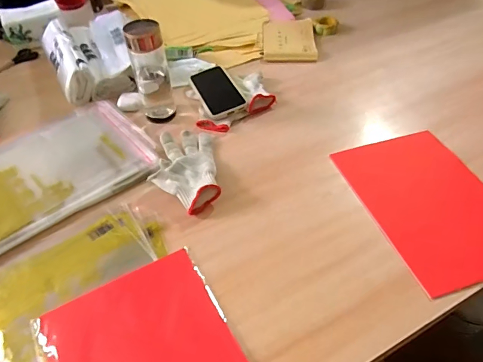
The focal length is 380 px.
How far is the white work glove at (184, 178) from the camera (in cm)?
66.1
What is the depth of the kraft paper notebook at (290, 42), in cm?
99.0
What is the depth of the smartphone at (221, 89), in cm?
81.8
